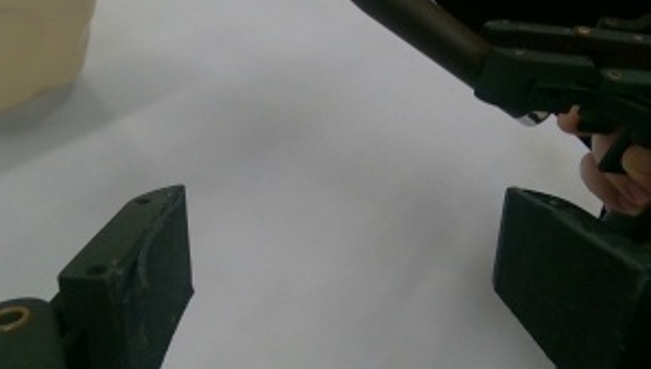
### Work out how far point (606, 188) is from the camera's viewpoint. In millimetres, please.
Approx. 256 mm.

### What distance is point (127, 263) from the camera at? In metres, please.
Approx. 0.069 m.

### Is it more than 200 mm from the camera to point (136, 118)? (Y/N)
Y.

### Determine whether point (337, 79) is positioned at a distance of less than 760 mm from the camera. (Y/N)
Y.

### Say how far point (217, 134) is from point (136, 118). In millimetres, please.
Approx. 46 mm.

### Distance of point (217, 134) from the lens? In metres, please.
Approx. 0.276 m.

